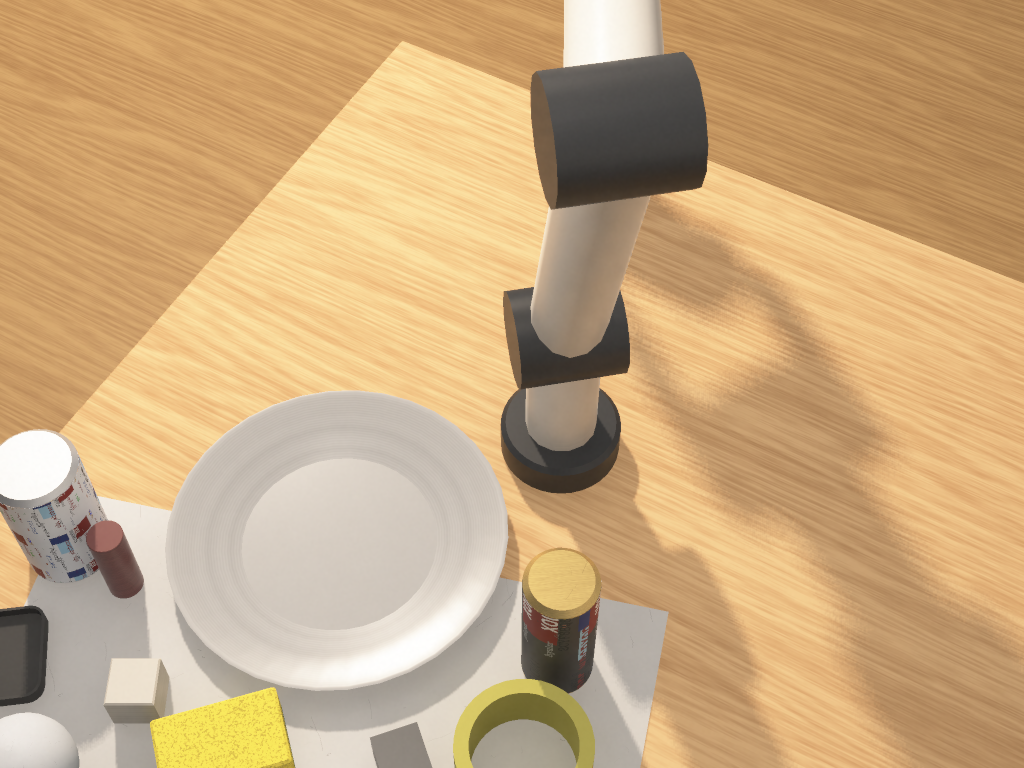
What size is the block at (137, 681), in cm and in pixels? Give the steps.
Real span ≈ 4.5 cm
Edges: (137, 659), (137, 722)
Span in the image = 722 - 659 = 63 px
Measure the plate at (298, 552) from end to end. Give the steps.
Real span ≈ 26.1 cm
Edges: (173, 592), (500, 488)
Span in the image = √((500 - 173)² + (592 - 488)²) = 343 px
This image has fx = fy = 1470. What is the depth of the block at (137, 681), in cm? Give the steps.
Depth = focal length × real span / span in the image = 1470 × 4.5 / 63 = 105.0 cm
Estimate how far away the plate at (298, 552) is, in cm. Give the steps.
Depth = focal length × real span / span in the image = 1470 × 26.1 / 343 = 111.9 cm
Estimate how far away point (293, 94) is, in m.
2.363
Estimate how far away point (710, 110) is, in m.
2.342
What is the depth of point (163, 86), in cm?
237.3
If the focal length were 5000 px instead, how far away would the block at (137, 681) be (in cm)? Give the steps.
Depth = focal length × real span / span in the image = 5000 × 4.5 / 63 = 357.1 cm
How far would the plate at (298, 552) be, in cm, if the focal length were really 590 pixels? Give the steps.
Depth = focal length × real span / span in the image = 590 × 26.1 / 343 = 44.9 cm
